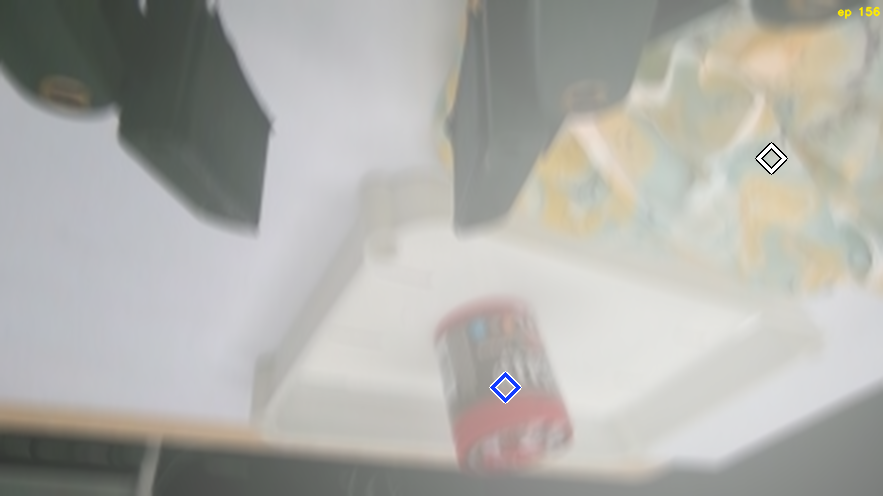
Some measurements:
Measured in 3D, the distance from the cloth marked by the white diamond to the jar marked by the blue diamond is 16.3 cm.
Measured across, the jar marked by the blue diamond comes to 6.1 cm.
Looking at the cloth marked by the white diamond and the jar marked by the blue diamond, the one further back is the jar.
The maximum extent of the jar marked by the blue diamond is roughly 9.0 cm.
